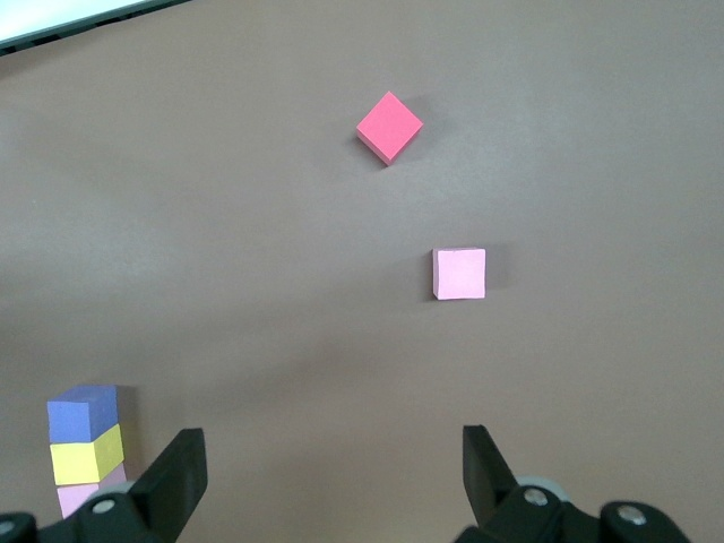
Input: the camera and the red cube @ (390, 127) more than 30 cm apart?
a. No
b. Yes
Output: b. Yes
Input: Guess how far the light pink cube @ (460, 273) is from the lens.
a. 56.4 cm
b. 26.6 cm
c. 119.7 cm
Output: a. 56.4 cm
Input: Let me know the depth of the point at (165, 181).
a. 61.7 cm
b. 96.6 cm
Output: a. 61.7 cm
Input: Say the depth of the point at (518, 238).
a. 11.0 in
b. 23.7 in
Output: b. 23.7 in
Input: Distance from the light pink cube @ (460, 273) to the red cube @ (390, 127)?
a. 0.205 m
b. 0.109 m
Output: a. 0.205 m
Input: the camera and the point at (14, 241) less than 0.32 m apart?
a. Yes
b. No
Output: b. No
